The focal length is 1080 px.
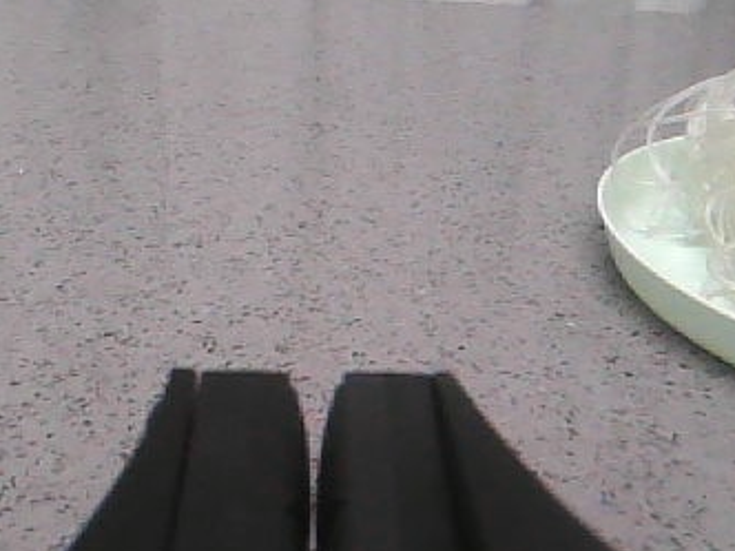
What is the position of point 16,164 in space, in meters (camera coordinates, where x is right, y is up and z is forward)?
(-0.134, 0.042, 0.407)

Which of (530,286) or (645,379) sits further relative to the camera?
(530,286)

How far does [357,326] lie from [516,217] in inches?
4.00

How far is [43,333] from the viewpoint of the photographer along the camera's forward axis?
0.299 metres

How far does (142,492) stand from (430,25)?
1.889ft

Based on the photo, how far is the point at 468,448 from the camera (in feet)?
0.327

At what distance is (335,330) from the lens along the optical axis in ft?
1.020

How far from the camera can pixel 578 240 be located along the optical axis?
0.377 meters

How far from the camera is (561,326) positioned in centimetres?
32.2

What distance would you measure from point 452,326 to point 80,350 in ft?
0.346

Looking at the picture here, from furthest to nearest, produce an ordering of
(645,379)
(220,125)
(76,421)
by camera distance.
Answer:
1. (220,125)
2. (645,379)
3. (76,421)

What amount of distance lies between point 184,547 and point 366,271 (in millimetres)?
262

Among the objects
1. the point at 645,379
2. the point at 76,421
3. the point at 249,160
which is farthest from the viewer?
the point at 249,160

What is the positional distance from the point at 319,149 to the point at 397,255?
0.099 m

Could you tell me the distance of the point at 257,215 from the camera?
14.92 inches

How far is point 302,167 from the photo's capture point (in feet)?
1.384

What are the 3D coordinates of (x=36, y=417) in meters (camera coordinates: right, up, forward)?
(-0.081, -0.034, 0.265)

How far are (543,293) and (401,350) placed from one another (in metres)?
0.060

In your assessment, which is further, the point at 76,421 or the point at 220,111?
the point at 220,111

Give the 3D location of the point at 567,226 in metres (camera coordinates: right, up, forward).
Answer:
(0.071, 0.017, 0.388)

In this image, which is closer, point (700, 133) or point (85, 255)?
point (85, 255)

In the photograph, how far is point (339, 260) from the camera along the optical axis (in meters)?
0.351

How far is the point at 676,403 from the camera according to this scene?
28.8 cm
